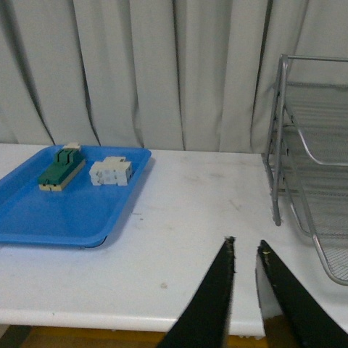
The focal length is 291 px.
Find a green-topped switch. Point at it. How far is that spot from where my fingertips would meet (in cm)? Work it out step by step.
Where the fingertips would meet: pixel (240, 239), depth: about 10.2 cm
Green-topped switch: pixel (62, 167), depth: about 60.9 cm
Ahead = object depth - fingertip depth = 60.9 - 10.2 = 50.7 cm
Right of the fingertips: about -33.1 cm
Down from the fingertips: about -4.5 cm
Distance = sqrt(ahead^2 + right^2 + down^2) = sqrt(50.7^2 + (-33.1)^2 + (-4.5)^2) = 60.7 cm
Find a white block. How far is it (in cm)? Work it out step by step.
Position in the image: (111, 171)
Edges: (89, 171), (132, 171)
Size in pixels = 132 - 89 = 43 px
Real size: about 8.5 cm
Depth = focal length * real size / size in pixels = 291 * 8.5 / 43 = 57.5 cm
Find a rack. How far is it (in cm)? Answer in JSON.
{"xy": [277, 146], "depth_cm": 51.9}
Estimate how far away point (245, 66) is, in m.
0.613
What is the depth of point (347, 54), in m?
0.601
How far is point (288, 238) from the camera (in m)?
0.480
